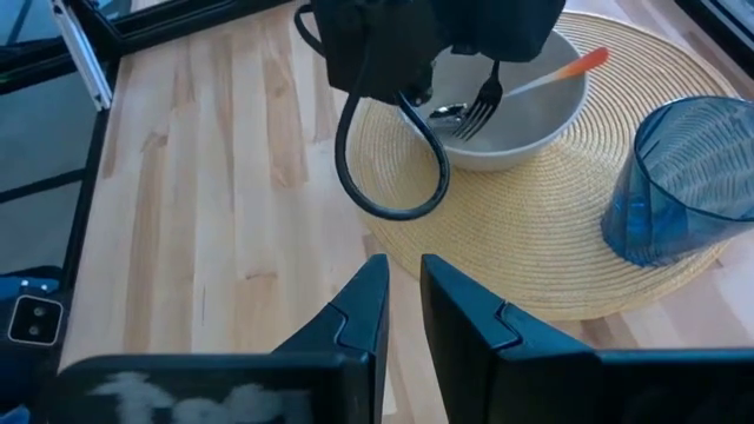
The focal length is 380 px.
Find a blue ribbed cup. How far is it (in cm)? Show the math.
Pixel: (690, 177)
Endpoints: (677, 100), (677, 260)
Apparent span = 260 - 100 = 160 px
Physical span ~ 11.3 cm
Depth = focal length * physical span / apparent span = 380 * 11.3 / 160 = 26.8 cm
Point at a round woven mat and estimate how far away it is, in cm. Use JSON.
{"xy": [473, 246], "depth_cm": 34.3}
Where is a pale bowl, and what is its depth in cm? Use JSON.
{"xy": [526, 112], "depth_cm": 39.7}
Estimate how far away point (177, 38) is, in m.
0.589
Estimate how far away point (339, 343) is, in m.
0.060
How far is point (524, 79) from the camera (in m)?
0.383
